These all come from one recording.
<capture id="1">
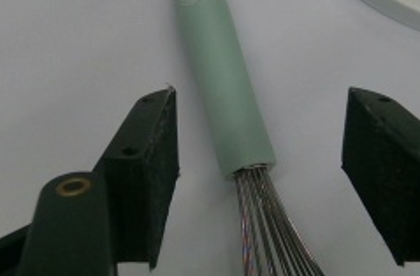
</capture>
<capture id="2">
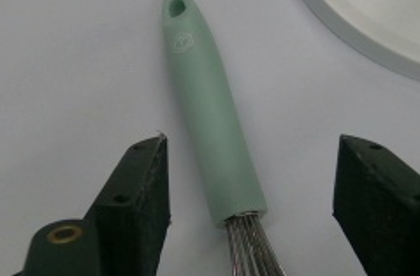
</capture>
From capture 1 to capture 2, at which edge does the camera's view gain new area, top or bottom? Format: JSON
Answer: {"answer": "top"}
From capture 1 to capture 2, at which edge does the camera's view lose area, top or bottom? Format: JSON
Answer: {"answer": "bottom"}
